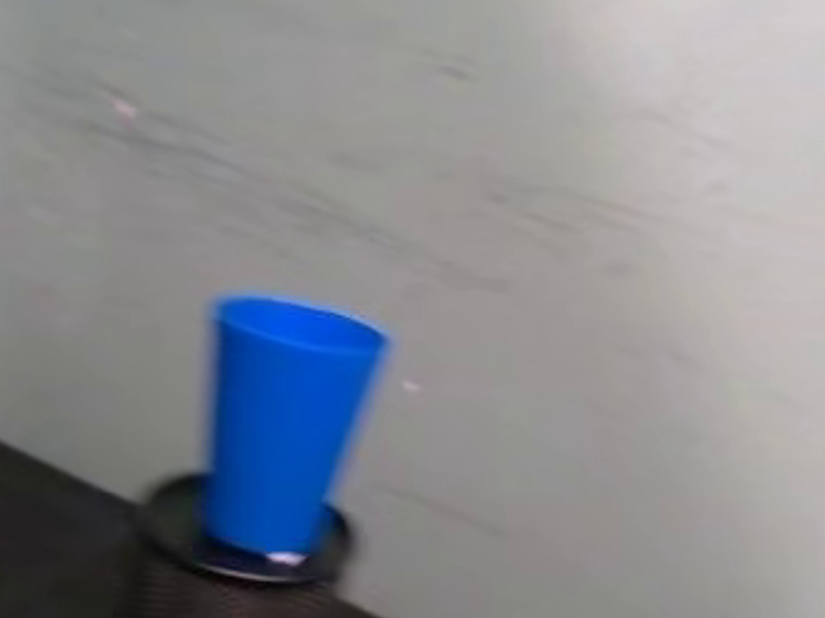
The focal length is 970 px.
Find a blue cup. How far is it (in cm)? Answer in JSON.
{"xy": [296, 365], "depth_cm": 31.9}
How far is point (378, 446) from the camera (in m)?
0.808
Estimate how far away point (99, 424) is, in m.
0.940
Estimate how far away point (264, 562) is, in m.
0.346
